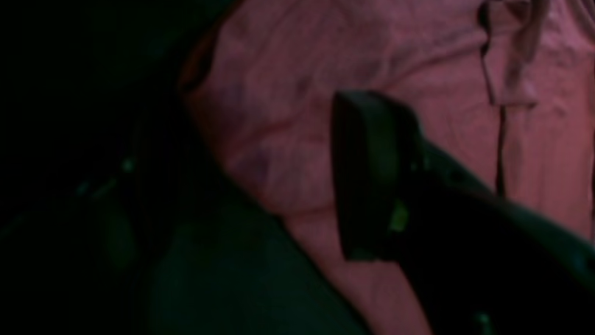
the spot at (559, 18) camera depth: 387 millimetres.
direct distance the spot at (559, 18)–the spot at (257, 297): 402 millimetres.
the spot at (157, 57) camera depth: 111 millimetres.
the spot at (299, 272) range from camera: 161 millimetres.
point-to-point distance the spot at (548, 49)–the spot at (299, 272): 345 millimetres.
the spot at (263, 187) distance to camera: 141 millimetres.
